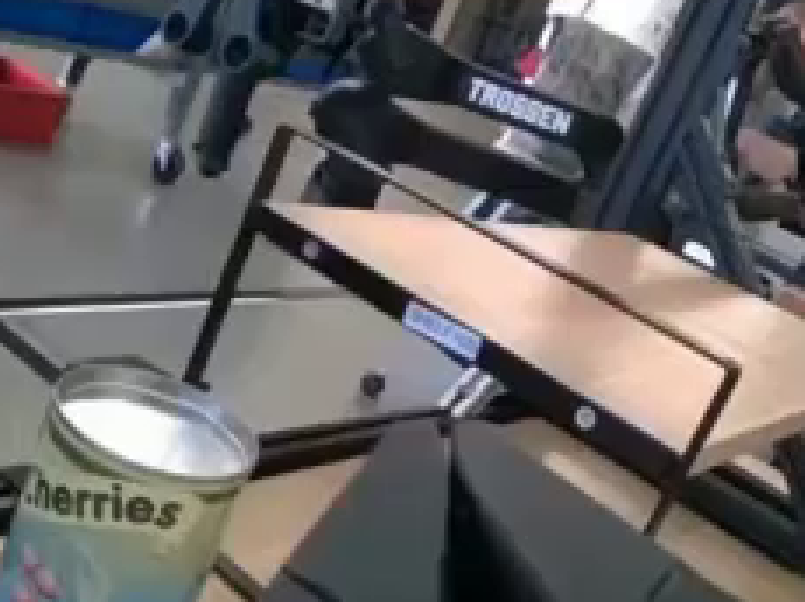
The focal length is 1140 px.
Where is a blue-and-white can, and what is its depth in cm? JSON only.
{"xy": [148, 456], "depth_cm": 33.7}
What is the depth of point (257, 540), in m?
0.51
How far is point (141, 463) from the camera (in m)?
0.33
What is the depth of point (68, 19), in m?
3.89
